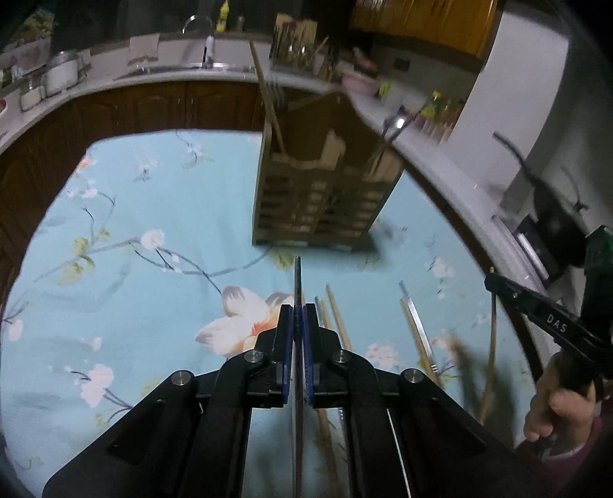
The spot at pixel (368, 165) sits 10 in from the camera.
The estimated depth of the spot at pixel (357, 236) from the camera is 12 in.
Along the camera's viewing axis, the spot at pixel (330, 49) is 44 in out.
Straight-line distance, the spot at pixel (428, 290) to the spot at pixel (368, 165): 8 in.
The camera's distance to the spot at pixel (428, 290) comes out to 12 in.
